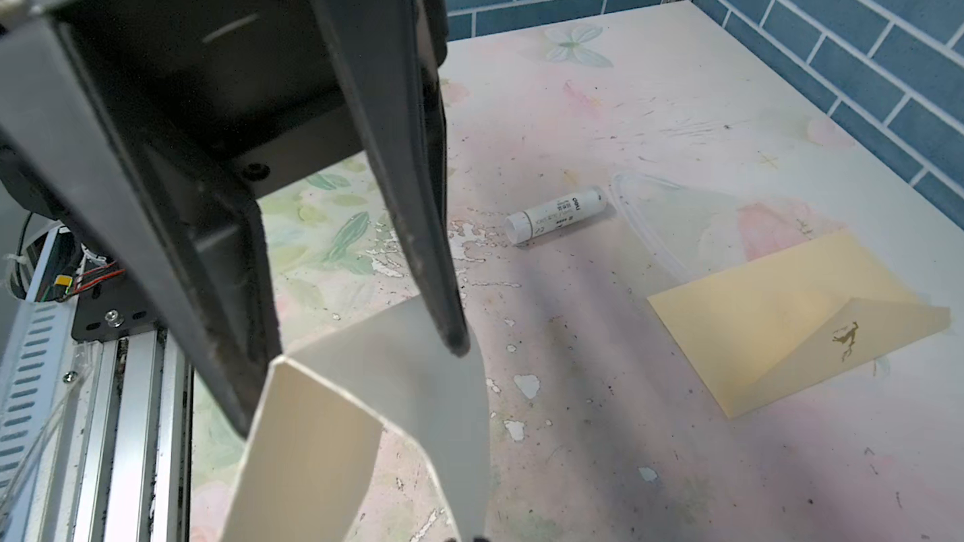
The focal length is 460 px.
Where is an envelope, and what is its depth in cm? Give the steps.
Pixel: (783, 314)
Endpoints: (777, 251), (828, 379)
Span in pixels = sqrt((828 - 777)^2 + (379 - 251)^2) = 138 px
Real span: about 11.8 cm
Depth = focal length * real span / span in pixels = 460 * 11.8 / 138 = 39.3 cm
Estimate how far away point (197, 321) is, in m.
0.082
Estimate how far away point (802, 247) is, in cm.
42.9
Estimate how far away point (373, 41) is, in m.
0.082
